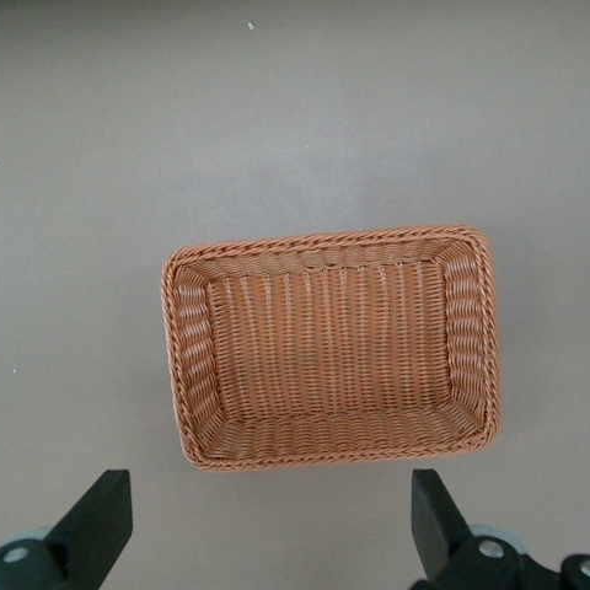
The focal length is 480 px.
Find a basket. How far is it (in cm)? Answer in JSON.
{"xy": [321, 347], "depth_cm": 55.9}
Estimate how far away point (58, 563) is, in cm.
10.8
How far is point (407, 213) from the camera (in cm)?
54.8
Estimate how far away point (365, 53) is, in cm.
53.0
